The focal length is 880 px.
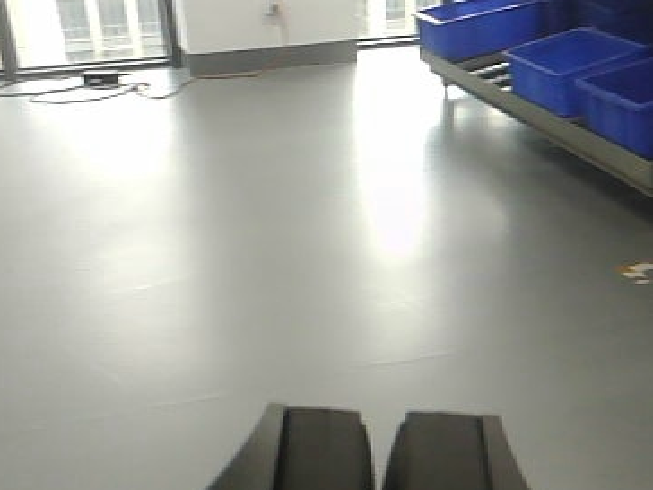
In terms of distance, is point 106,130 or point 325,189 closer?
point 325,189

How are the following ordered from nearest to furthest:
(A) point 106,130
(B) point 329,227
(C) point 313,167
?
(B) point 329,227 → (C) point 313,167 → (A) point 106,130

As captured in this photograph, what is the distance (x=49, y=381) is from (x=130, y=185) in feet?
3.936

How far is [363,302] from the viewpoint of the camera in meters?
2.120

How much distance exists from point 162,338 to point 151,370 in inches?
5.30

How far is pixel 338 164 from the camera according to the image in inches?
120.75

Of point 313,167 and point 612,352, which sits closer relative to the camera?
point 612,352

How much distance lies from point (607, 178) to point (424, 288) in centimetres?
97.7

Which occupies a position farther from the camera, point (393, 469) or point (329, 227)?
point (329, 227)

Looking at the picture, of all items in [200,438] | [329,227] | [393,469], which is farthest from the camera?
[329,227]

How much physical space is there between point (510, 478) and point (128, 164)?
3.205 metres

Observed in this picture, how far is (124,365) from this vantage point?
1922mm

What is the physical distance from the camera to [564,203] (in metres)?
2.629

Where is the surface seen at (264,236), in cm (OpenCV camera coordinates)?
(-17.6, -2.5, 252.8)

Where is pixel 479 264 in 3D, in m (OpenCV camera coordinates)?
(0.396, 0.051, 2.273)

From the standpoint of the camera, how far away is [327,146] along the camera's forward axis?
324.9cm

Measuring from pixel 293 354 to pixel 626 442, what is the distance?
713 mm

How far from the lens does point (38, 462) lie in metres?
1.639

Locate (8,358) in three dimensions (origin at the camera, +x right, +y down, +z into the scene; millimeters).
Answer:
(-704, 251, 1988)

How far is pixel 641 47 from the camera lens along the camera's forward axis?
2920mm

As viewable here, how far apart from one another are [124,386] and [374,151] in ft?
5.181

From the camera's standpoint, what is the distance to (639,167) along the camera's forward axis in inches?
97.29

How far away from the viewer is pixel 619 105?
8.098ft
